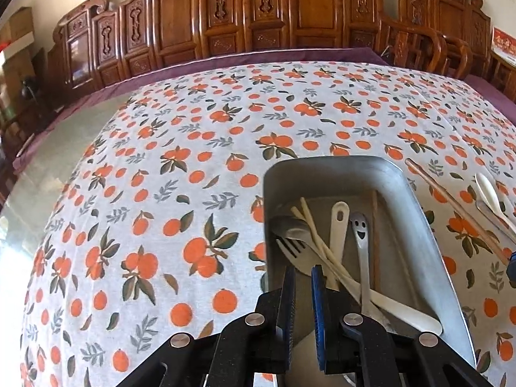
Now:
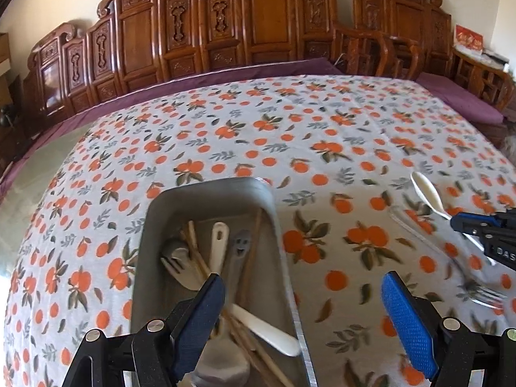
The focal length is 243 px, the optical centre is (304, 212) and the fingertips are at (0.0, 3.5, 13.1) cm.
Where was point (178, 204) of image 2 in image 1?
[289, 178]
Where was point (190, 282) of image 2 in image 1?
[307, 266]
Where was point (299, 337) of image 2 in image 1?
[446, 319]
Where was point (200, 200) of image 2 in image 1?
[316, 176]
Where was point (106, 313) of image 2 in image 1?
[187, 306]
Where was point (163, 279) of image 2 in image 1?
[273, 263]
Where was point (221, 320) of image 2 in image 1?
[362, 305]
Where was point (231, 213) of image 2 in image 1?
[340, 193]
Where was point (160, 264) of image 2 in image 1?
[272, 245]
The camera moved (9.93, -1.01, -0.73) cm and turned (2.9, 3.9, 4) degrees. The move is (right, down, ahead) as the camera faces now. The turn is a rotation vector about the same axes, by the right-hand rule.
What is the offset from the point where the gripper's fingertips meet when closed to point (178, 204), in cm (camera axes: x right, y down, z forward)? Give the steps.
Match in image 1: (289, 178)
Lens distortion: too large to triangulate
Estimated depth ≈ 22.1 cm
Right of the camera ≈ -12.6 cm
Down from the camera ≈ -0.8 cm
From the fingertips = (right, down, depth) - fingertips = (-12.6, -0.8, 22.1) - (0.0, 3.5, 13.1) = (-12.6, -4.3, 9.0) cm
Is that point where the fingertips would close? no
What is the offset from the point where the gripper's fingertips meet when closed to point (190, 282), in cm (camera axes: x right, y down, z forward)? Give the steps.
Match in image 1: (307, 266)
Lens distortion: too large to triangulate
Estimated depth ≈ 19.9 cm
Right of the camera ≈ -10.4 cm
Down from the camera ≈ 6.5 cm
From the fingertips = (right, down, depth) - fingertips = (-10.4, 6.5, 19.9) - (0.0, 3.5, 13.1) = (-10.4, 3.0, 6.8) cm
Is that point where the fingertips would close? no
